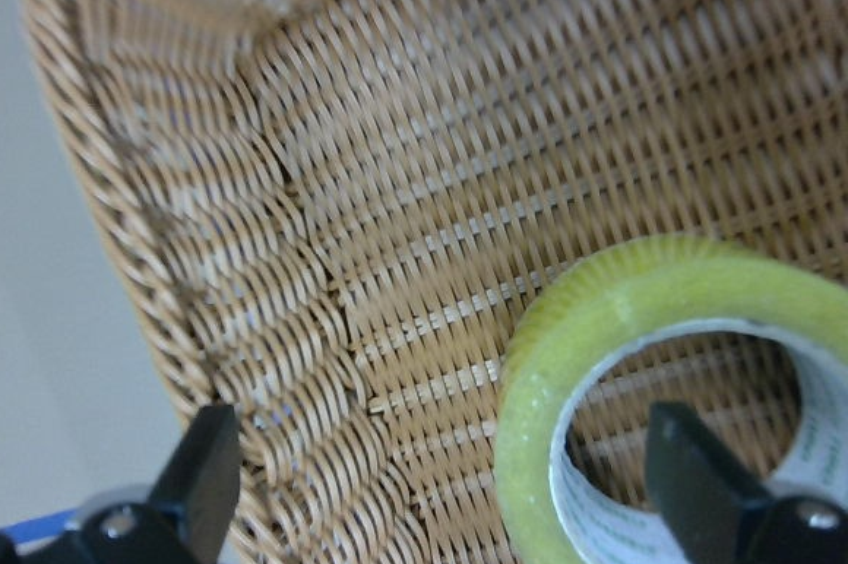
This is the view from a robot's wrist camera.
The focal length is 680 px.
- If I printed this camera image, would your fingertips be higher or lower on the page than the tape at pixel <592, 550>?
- Higher
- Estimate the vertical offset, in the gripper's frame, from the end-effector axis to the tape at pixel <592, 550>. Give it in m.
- Down: 0.052 m
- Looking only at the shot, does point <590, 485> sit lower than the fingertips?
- Yes
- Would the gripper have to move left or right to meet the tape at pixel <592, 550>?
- Right
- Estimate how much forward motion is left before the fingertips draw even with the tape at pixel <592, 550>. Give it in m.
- 0.026 m
